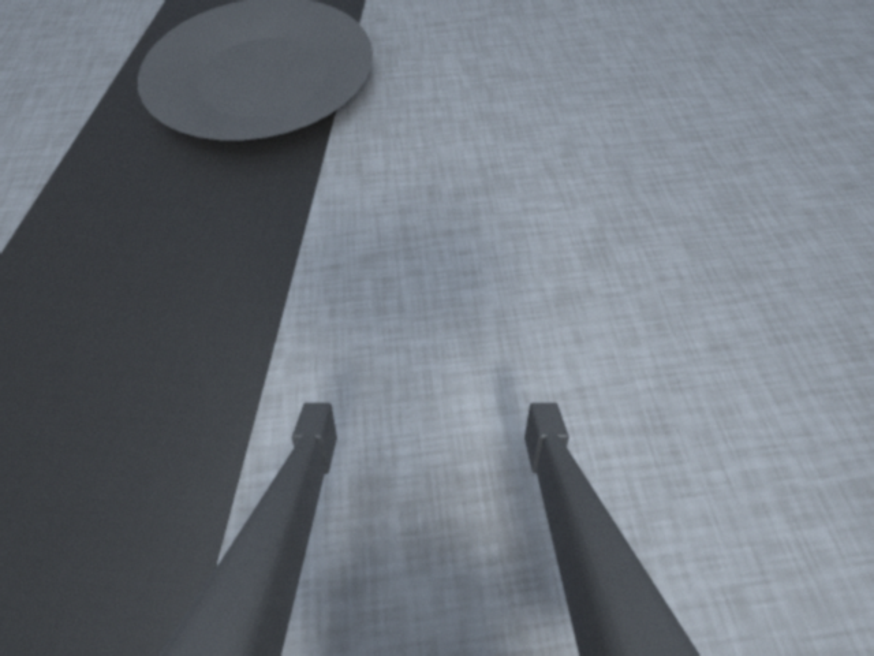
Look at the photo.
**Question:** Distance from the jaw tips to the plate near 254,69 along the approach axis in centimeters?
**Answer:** 34.1 cm

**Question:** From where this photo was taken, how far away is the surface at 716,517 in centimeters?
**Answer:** 21.8 cm

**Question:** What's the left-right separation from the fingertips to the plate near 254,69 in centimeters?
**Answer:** 15.5 cm left

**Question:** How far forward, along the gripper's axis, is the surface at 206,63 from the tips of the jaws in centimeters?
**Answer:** 34.9 cm

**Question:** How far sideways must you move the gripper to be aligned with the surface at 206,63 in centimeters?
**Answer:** 20.0 cm left

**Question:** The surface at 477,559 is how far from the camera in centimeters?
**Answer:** 21.1 cm

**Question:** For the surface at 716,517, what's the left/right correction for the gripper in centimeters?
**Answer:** 14.4 cm right

